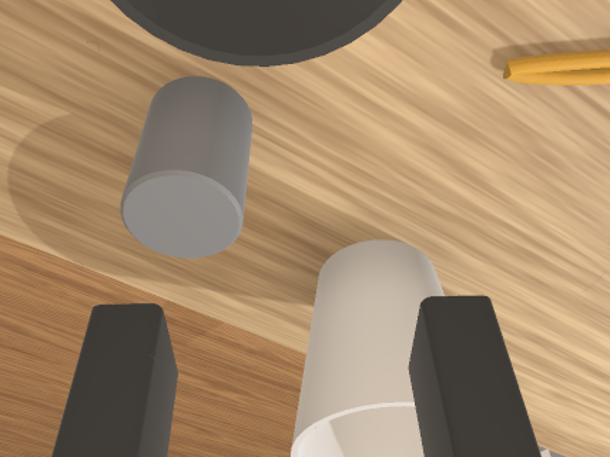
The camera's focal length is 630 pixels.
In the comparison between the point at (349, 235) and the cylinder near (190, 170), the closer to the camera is the cylinder near (190, 170).
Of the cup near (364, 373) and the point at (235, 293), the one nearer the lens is the cup near (364, 373).
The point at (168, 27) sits 153 millimetres from the camera.
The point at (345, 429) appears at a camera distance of 319 millimetres.
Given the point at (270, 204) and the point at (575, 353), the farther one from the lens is the point at (575, 353).
